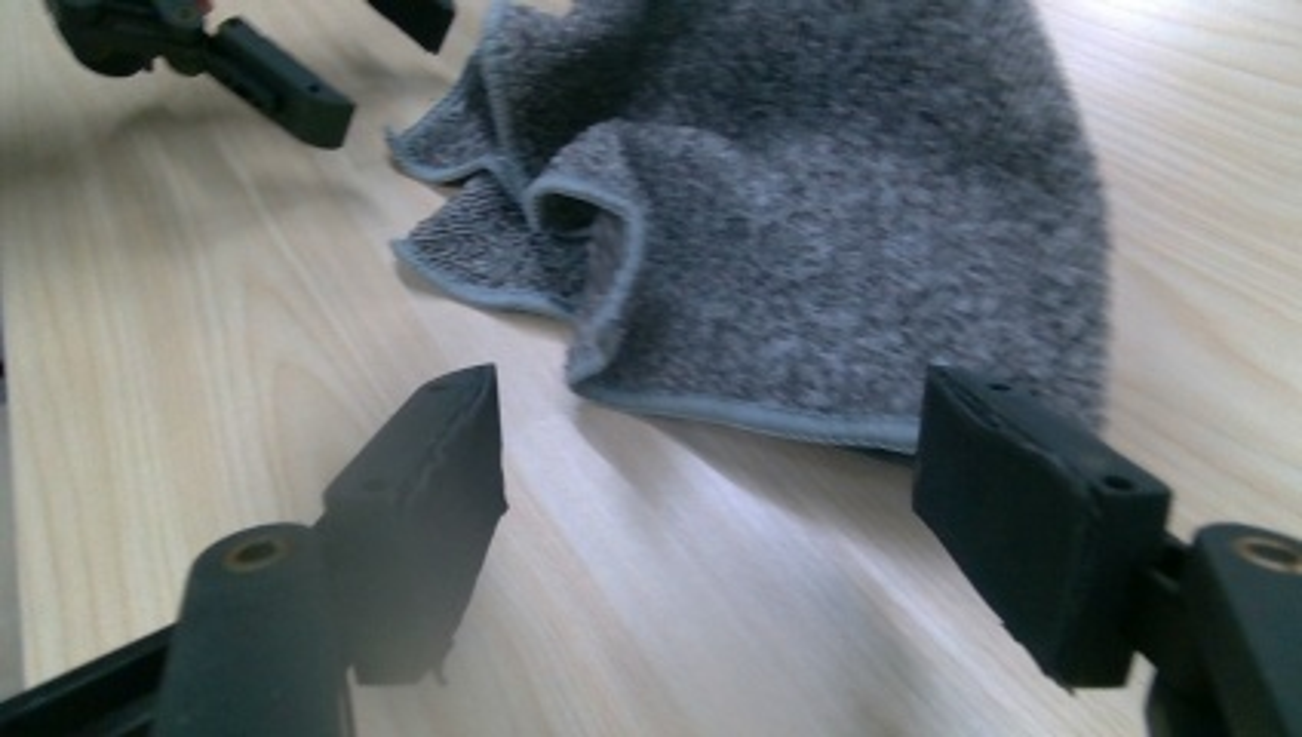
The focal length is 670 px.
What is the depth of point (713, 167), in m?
0.165
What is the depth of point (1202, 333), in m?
0.153
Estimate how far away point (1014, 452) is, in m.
0.075
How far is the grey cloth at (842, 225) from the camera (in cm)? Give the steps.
Actual size ~ 17.2 cm
Opposite edges: (419, 225), (1100, 225)
Apparent size = 1100 - 419 = 681 px
Depth = focal length * actual size / apparent size = 670 * 17.2 / 681 = 16.9 cm
